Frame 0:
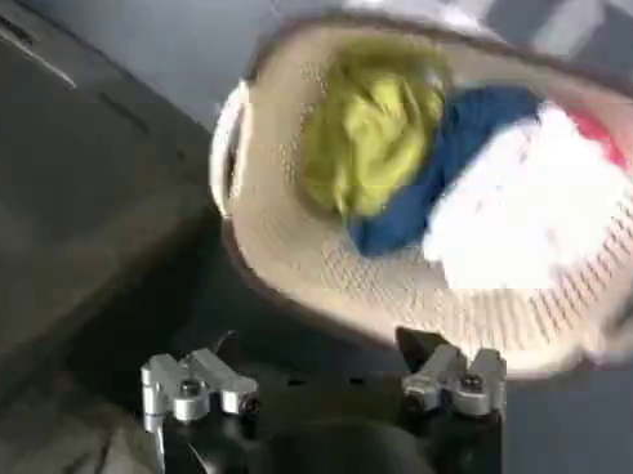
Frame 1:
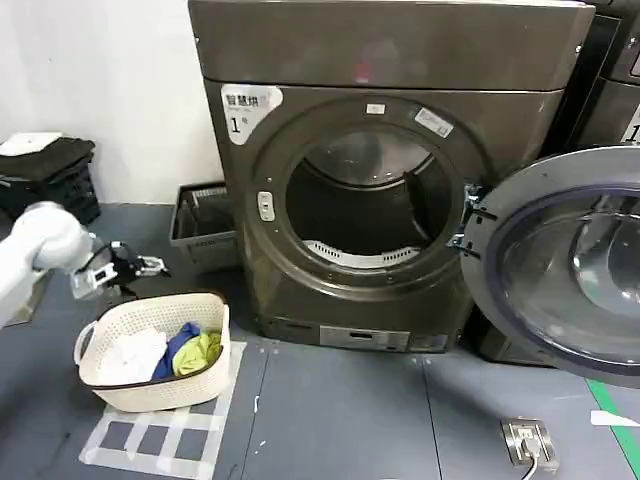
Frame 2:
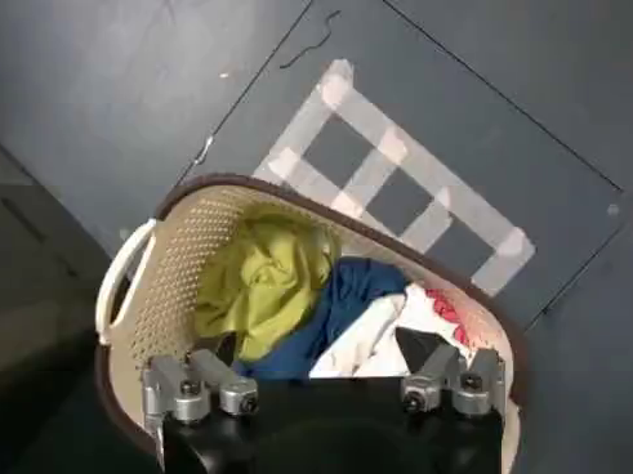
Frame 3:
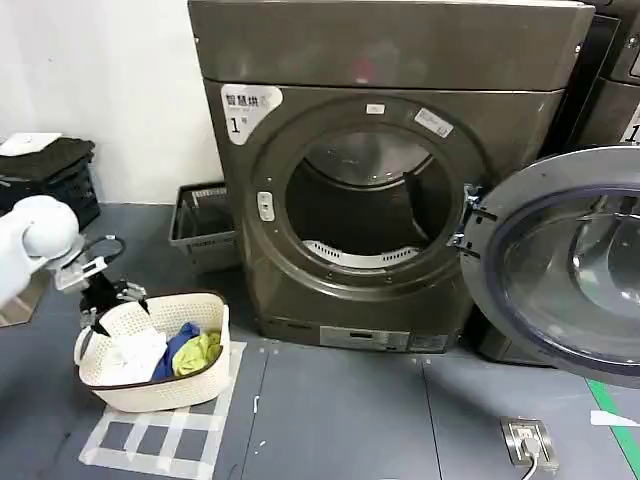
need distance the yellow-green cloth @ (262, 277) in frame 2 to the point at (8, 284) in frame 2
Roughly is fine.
The straight-line distance between the yellow-green cloth @ (262, 277) in frame 2 and the point at (8, 284) in frame 2 is 285 mm.
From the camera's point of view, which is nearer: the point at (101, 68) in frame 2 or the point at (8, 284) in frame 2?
Comparing the point at (101, 68) in frame 2 and the point at (8, 284) in frame 2, the smaller distance from the camera belongs to the point at (8, 284) in frame 2.
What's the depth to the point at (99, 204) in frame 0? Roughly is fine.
The range from the camera to the point at (99, 204) in frame 0 is 461 mm.
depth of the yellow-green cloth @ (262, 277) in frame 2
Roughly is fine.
The range from the camera to the yellow-green cloth @ (262, 277) in frame 2 is 538 mm.
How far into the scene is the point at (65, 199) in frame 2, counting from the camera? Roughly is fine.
The z-distance from the camera to the point at (65, 199) in frame 2 is 665 mm.
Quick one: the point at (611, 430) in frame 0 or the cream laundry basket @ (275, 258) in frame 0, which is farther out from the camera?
Of the cream laundry basket @ (275, 258) in frame 0 and the point at (611, 430) in frame 0, the more distant from the viewpoint is the point at (611, 430) in frame 0.
